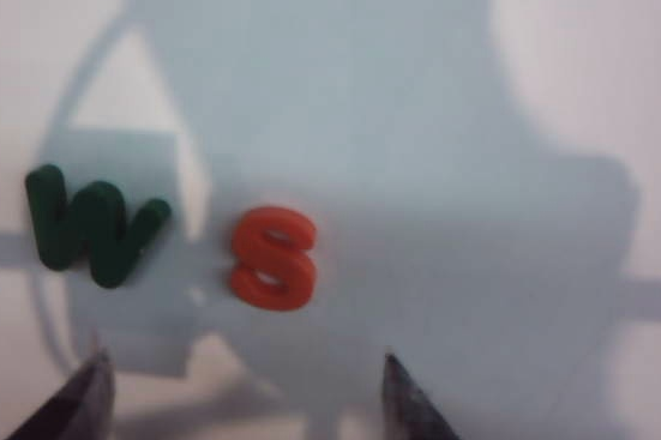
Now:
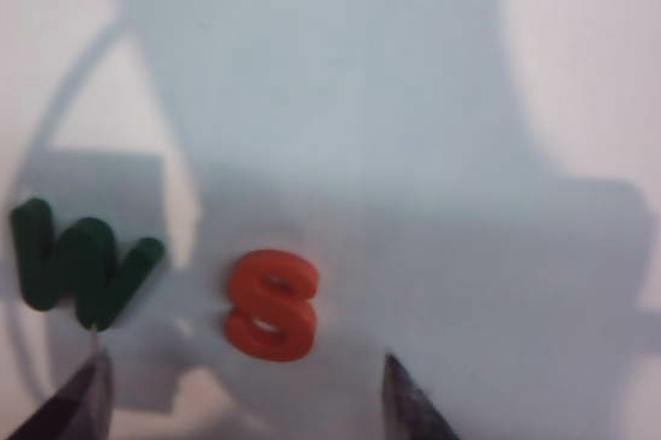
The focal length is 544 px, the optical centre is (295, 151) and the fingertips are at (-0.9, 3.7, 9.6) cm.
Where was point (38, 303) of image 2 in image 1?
[55, 264]
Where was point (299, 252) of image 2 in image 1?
[298, 209]
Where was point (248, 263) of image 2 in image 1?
[250, 218]
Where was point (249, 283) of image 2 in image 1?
[251, 236]
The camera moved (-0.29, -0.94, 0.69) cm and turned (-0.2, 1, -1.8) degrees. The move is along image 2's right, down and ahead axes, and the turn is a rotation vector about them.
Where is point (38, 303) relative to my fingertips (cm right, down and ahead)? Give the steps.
Same point in image 1: (55, 264)
Lens distortion: small
Corrected for the turn = (55, 264) rotated by (0.2, -1, 1.8) degrees = (40, 255)
Shift in y = 255 - 303 = -48 px
Pixels from centre = 255 - 151 = 104 px
Depth = (focal length * move down - pixels from centre * move ahead) / shift = (544 * (-0.94) - 104 * 0.69) / (-48) = (-511.36 - 71.76) / (-48) = -583.12 / (-48) = 12.1 cm
Right of the camera = (x - centre x) * depth / focal length = (38 - 295) * 12.1 / 544 = -5.7 cm
Down from the camera = (y - centre y) * depth / focal length = (303 - 151) * 12.1 / 544 = 3.4 cm
Offset = (right, down, depth) - fingertips = (-5.7, 3.4, 12.1) - (-0.9, 3.7, 9.6) = (-4.8, -0.3, 2.5) cm
Between the fingers? no
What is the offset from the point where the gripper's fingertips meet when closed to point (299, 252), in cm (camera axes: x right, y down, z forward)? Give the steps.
Same point in image 1: (298, 209)
Lens distortion: small
Corrected for the turn = (298, 209) rotated by (0.2, -1, 1.8) degrees = (287, 207)
Shift in y = 207 - 252 = -45 px
Pixels from centre = 207 - 151 = 56 px
Depth = (focal length * move down - pixels from centre * move ahead) / shift = (544 * (-0.94) - 56 * 0.69) / (-45) = (-511.36 - 38.64) / (-45) = -550 / (-45) = 12.2 cm
Right of the camera = (x - centre x) * depth / focal length = (299 - 295) * 12.2 / 544 = 0.1 cm
Down from the camera = (y - centre y) * depth / focal length = (252 - 151) * 12.2 / 544 = 2.3 cm
Offset = (right, down, depth) - fingertips = (0.1, 2.3, 12.2) - (-0.9, 3.7, 9.6) = (1.0, -1.4, 2.6) cm
Between the fingers? no
